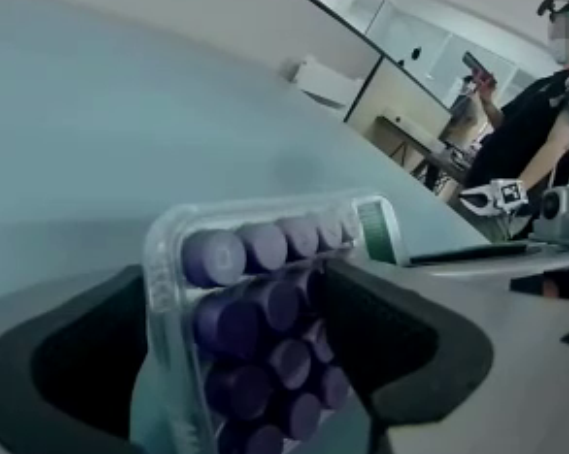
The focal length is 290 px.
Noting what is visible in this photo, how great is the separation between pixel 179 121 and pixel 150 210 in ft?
0.464

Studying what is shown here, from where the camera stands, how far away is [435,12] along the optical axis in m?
3.741

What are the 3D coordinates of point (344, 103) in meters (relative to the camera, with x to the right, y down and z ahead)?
(0.245, -0.460, 1.067)

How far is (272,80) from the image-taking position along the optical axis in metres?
0.658

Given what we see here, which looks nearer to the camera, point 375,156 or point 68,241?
point 68,241

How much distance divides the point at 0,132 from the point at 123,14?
1.514 ft

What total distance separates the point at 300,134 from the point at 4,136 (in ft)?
1.285

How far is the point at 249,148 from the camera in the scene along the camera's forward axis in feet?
1.071

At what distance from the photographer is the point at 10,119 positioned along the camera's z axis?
0.145 m

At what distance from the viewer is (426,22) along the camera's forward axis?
4090 mm

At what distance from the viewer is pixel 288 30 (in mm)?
678

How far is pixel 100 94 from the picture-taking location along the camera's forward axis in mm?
228

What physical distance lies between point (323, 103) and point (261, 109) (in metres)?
0.608

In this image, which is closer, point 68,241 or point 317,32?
point 68,241

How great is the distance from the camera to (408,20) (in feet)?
13.870

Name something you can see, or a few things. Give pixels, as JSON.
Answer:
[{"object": "calculator", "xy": [263, 338]}]

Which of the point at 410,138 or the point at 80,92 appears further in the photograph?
the point at 410,138

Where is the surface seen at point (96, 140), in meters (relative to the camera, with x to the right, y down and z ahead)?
(-0.144, -0.058, 0.190)
